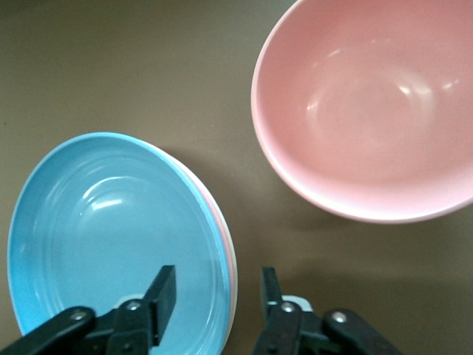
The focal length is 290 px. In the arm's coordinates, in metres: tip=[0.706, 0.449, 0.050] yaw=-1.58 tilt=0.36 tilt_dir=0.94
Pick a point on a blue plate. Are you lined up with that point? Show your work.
Blue plate: at (109, 211)
Going straight down, the gripper lands at: (231, 274)
Offset right in the picture ≈ -0.110 m
Offset up in the picture ≈ 0.041 m
Picture right, in the arm's axes = (cos(yaw), sin(yaw)) = (cos(-1.58), sin(-1.58)) = (-0.009, -1.000)
Picture up, in the arm's axes = (-sin(yaw), cos(yaw)) = (1.000, -0.009)
Move = offset right · picture right + offset up · picture up = -0.110 · (-0.009, -1.000) + 0.041 · (1.000, -0.009) = (0.042, 0.110) m
Goal = tip + move = (0.706, 0.449) + (0.042, 0.110) = (0.748, 0.559) m
Length of the move = √(0.042² + 0.110²) = 0.118 m
Lined up (within 0.02 m)? 0.118 ≥ 0.02, so no
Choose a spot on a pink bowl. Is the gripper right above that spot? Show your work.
Pink bowl: at (362, 88)
Going straight down, the gripper lands at: (231, 274)
Offset right in the picture ≈ 0.087 m
Offset up in the picture ≈ 0.122 m
Picture right, in the arm's axes = (cos(yaw), sin(yaw)) = (cos(-1.58), sin(-1.58)) = (-0.009, -1.000)
Picture up, in the arm's axes = (-sin(yaw), cos(yaw)) = (1.000, -0.009)
Move = offset right · picture right + offset up · picture up = 0.087 · (-0.009, -1.000) + 0.122 · (1.000, -0.009) = (0.121, -0.088) m
Goal = tip + move = (0.706, 0.449) + (0.121, -0.088) = (0.827, 0.361) m
Length of the move = √(0.121² + (-0.088)²) = 0.150 m
Lined up (within 0.02 m)? 0.150 ≥ 0.02, so no
